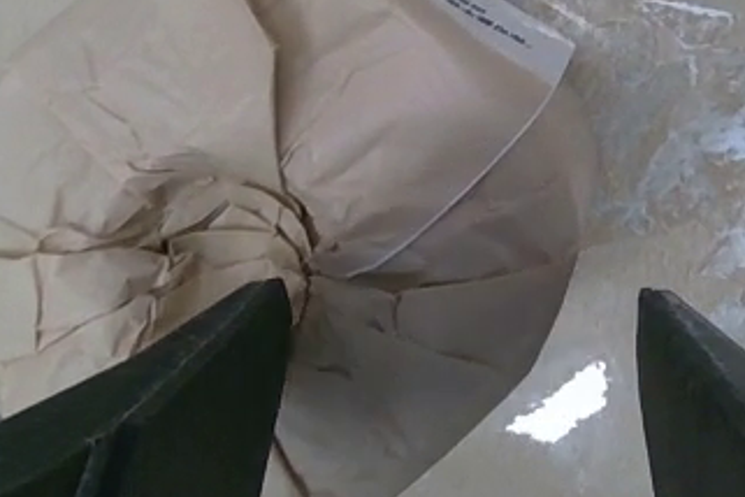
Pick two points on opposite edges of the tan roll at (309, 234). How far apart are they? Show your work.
Actual size ≈ 9.7 cm
Edge pixels: (0, 81), (541, 349)
Apparent size = √((541 − 0)² + (349 − 81)²) = 604 px
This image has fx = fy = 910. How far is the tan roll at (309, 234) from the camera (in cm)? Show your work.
Distance = focal length × actual size / apparent size = 910 × 9.7 / 604 = 14.6 cm
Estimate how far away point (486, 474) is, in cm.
26.5
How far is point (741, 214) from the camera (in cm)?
24.1
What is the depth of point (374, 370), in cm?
14.5
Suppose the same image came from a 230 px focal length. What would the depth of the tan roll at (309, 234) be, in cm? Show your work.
Distance = focal length × actual size / apparent size = 230 × 9.7 / 604 = 3.7 cm
